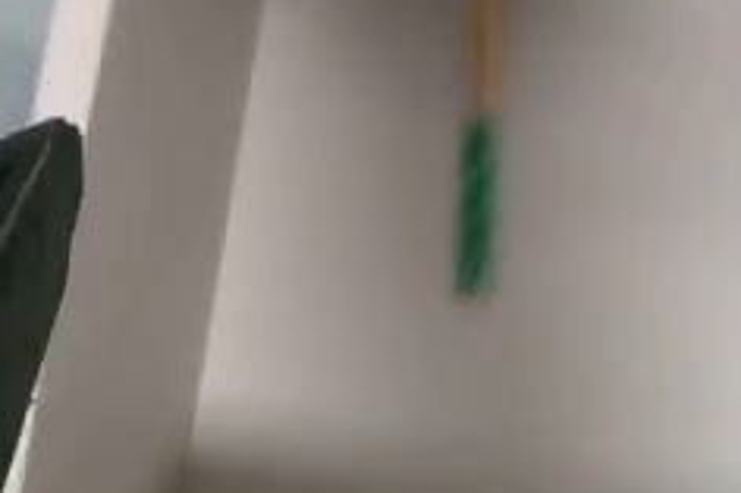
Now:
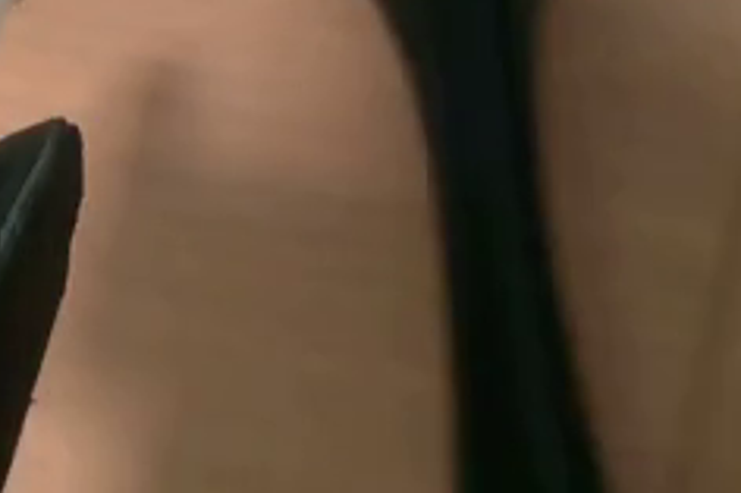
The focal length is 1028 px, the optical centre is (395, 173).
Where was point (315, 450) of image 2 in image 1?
out of view
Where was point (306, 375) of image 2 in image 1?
out of view
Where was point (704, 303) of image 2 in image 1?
out of view
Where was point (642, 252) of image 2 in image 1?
out of view
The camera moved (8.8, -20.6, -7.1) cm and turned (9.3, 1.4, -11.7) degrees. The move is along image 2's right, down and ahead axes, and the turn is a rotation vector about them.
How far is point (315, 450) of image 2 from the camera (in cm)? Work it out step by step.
Match in image 1: out of view, so can't triangulate
Depth ≈ 14.9 cm
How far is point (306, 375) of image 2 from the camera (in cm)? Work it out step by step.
Match in image 1: out of view, so can't triangulate
Depth ≈ 15.3 cm
